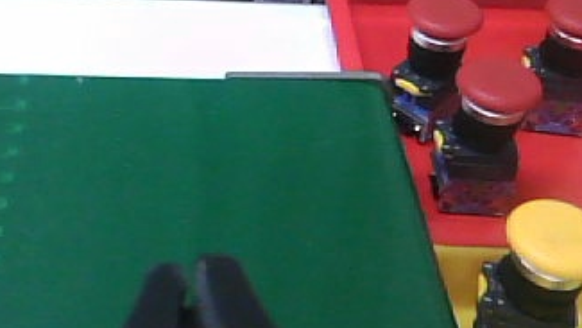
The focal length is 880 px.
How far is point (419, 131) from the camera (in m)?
0.476
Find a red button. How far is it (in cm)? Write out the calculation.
Location: (445, 15)
Edge pixels: (409, 15), (482, 15)
Span in the image = 482 − 409 = 73 px
Real span ≈ 3.6 cm
Depth = focal length × real span ÷ span in the image = 880 × 3.6 ÷ 73 = 43.4 cm
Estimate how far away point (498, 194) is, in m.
0.431
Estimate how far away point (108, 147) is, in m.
0.374
